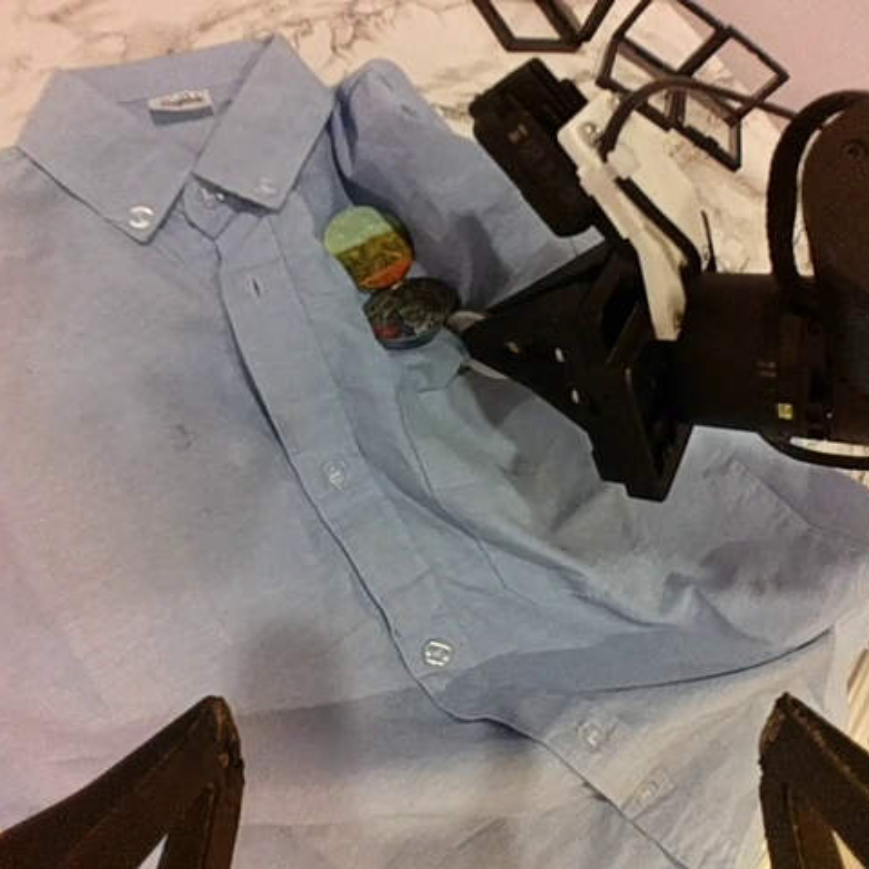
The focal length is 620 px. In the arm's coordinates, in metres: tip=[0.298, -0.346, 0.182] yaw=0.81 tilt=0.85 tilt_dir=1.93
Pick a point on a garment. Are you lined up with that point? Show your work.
Garment: pixel (480, 659)
Where the gripper would land if it went straight down: (324, 665)
Error right in the image ≈ 0.067 m
Error up in the image ≈ 0.003 m
Image right, in the arm's axes = (cos(yaw), sin(yaw)) = (cos(0.81), sin(0.81)) = (0.689, 0.724)
Image up, in the arm's axes = (-sin(yaw), cos(yaw)) = (-0.724, 0.689)
Move = error right × image right + error up × image up = 0.067 × (0.689, 0.724) + 0.003 × (-0.724, 0.689) = (0.044, 0.051) m
New position = tip + move = (0.298, -0.346) + (0.044, 0.051) = (0.342, -0.295) m
Length of the move = √(0.044² + 0.051²) = 0.067 m
Lined up (within 0.02 m)? 0.067 ≥ 0.02, so no
